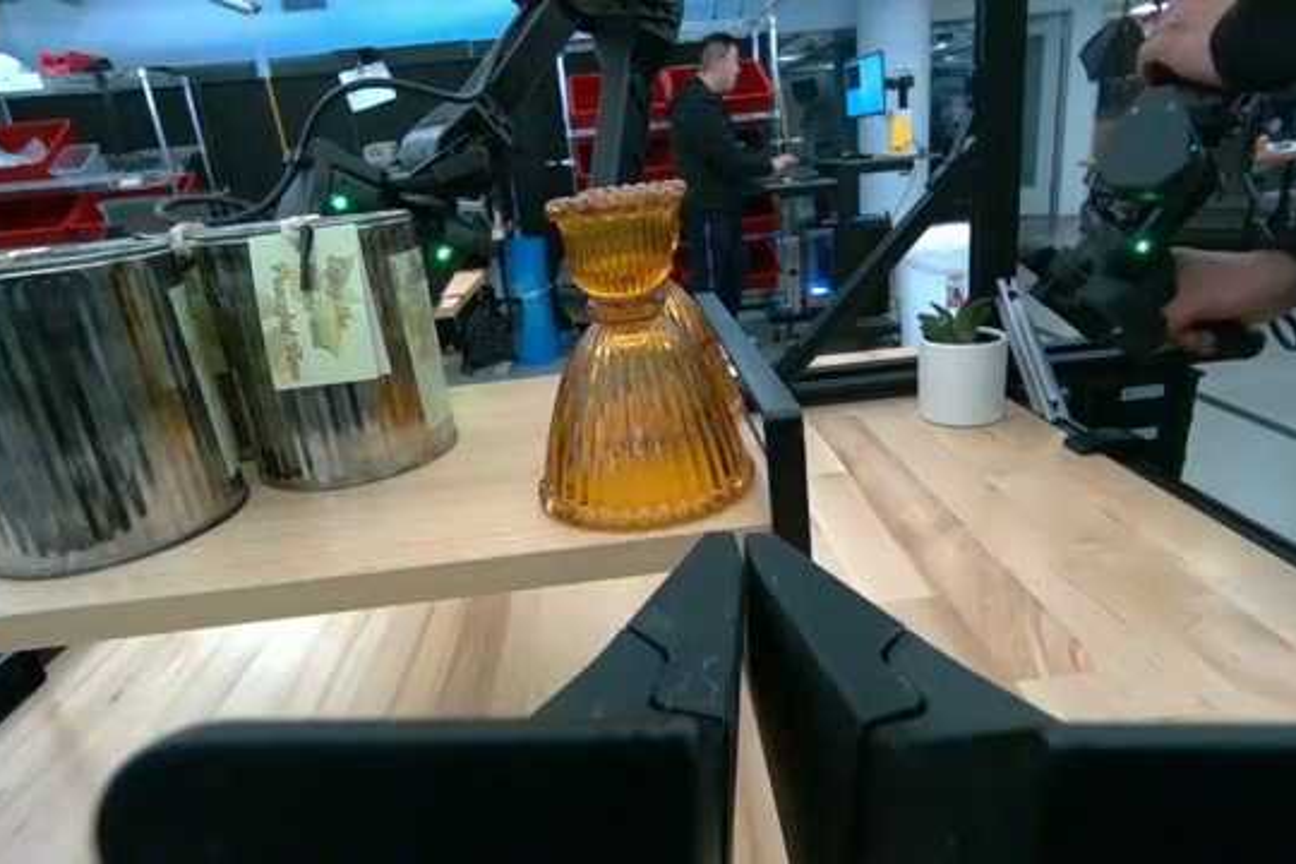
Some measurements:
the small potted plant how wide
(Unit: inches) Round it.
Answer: 3 inches.
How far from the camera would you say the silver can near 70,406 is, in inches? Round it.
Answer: 9 inches.
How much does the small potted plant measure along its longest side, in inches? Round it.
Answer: 4 inches.
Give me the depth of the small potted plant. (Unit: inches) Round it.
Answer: 26 inches.
